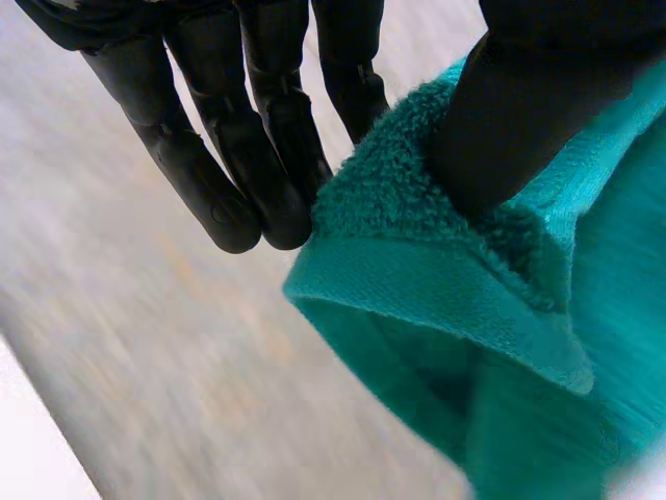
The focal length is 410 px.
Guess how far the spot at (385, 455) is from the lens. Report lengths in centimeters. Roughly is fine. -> 52 cm.
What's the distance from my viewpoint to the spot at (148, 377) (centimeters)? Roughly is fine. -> 50 cm.
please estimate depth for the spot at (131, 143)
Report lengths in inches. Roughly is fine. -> 21 in.
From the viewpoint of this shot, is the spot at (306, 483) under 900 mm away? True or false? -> True.
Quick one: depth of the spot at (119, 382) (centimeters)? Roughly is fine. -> 50 cm.
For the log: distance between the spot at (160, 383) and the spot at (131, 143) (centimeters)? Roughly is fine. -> 31 cm.
